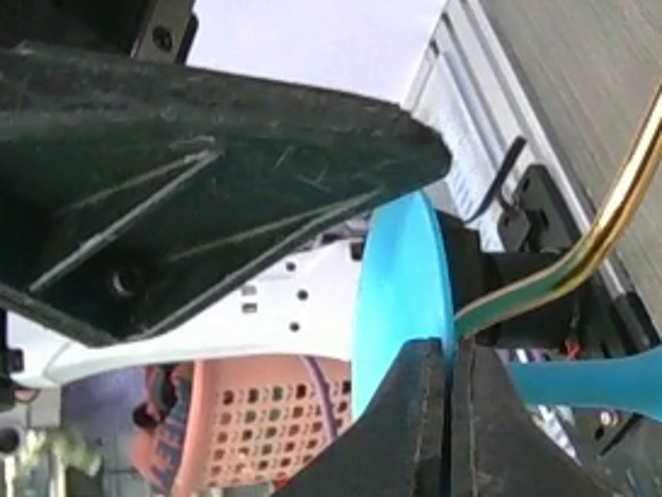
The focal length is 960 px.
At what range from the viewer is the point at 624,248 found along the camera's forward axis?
56.5 centimetres

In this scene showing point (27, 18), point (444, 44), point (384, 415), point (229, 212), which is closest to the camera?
point (384, 415)

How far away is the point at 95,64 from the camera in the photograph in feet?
0.49

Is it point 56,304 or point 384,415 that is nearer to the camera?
point 384,415

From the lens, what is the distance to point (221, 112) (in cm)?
14.8

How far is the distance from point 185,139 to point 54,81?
2.1 centimetres

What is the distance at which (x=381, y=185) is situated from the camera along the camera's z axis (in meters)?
0.16

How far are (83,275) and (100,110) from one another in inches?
1.83

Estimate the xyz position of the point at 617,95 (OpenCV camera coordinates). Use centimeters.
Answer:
(17.8, -9.5, 57.4)

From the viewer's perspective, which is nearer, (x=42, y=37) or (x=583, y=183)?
(x=42, y=37)

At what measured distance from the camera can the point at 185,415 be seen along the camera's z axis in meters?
0.89

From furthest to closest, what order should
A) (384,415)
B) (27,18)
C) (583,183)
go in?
(583,183) > (27,18) > (384,415)

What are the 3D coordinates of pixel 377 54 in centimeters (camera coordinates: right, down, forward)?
(4.2, -17.0, 83.8)

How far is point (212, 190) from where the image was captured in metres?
0.17

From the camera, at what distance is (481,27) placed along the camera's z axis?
743 mm

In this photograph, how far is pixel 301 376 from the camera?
90.3 cm

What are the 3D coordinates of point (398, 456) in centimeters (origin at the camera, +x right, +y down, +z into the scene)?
(0.7, 2.1, 9.5)

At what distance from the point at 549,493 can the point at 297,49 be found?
0.76 m

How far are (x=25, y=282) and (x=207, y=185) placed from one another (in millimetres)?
39

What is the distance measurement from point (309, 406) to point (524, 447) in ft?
2.73

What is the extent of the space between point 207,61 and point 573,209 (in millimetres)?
349

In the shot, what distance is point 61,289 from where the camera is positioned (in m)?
0.18

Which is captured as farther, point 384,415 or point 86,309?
point 86,309
